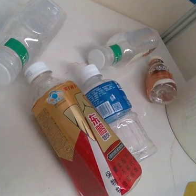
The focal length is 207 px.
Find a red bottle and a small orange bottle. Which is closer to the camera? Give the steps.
Red bottle: pixel (84, 147), depth ≈ 21.5 cm
Small orange bottle: pixel (160, 84), depth ≈ 41.7 cm
Comparison: 21.5 < 41.7
Closer: red bottle
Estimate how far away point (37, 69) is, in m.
0.251
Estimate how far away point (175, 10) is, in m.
0.668
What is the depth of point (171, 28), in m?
0.739
